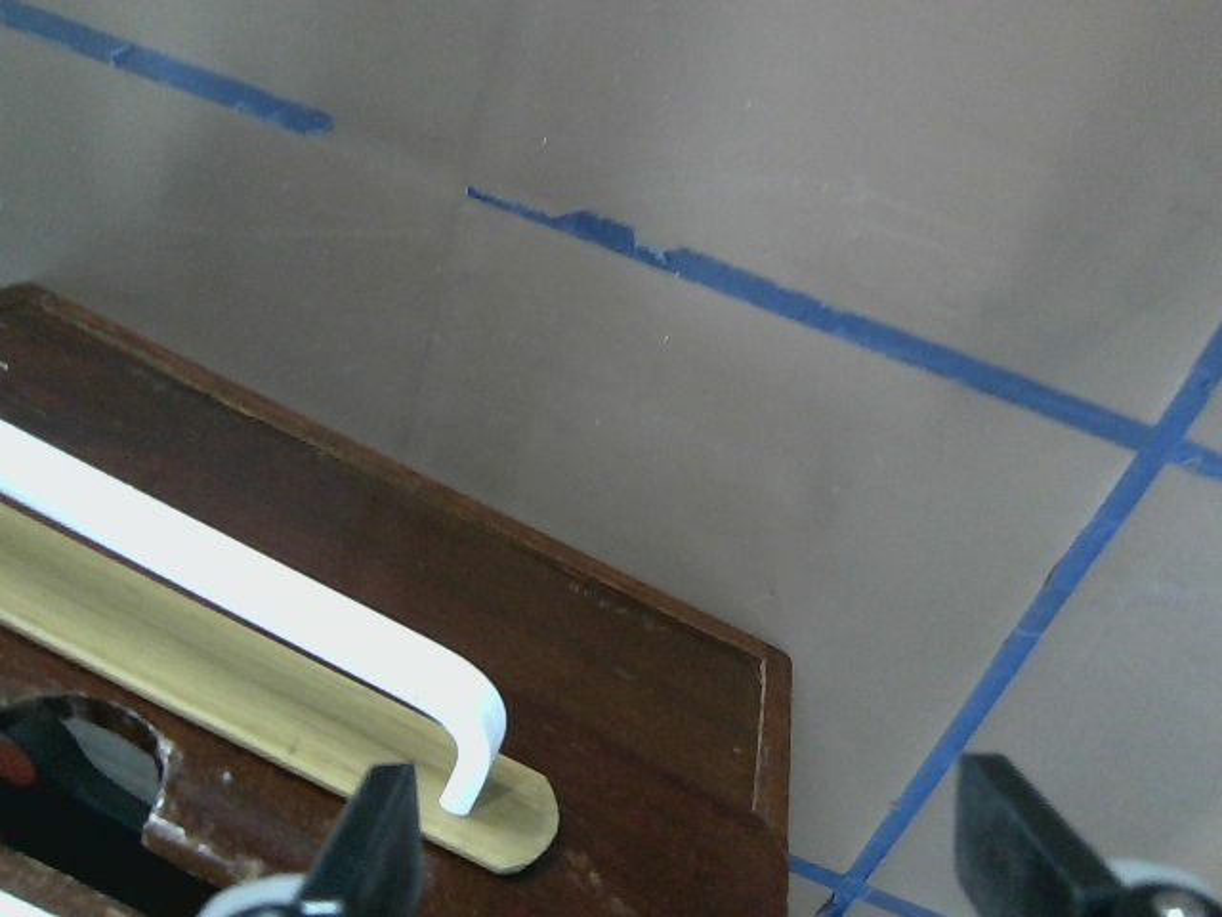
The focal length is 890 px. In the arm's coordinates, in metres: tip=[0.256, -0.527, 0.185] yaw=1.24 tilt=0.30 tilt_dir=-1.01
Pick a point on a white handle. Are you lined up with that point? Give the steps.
White handle: at (167, 543)
Where the gripper would land: (739, 452)
Gap right in the picture: about -0.113 m
Gap up in the picture: about 0.029 m (measured in the arm's xy plane; from this camera angle, the point appears below the landing spot)
Picture right, in the arm's axes = (cos(yaw), sin(yaw)) = (cos(1.24), sin(1.24)) = (0.325, 0.946)
Picture up, in the arm's axes = (-sin(yaw), cos(yaw)) = (-0.946, 0.325)
Move = gap right * picture right + gap up * picture up = -0.113 * (0.325, 0.946) + 0.029 * (-0.946, 0.325) = (-0.064, -0.097) m
Goal = tip + move = (0.256, -0.527) + (-0.064, -0.097) = (0.192, -0.624) m
Distance to move = sqrt((-0.064)^2 + (-0.097)^2) = 0.116 m
Lined up (within 0.02 m)? 0.116 >= 0.02, so no
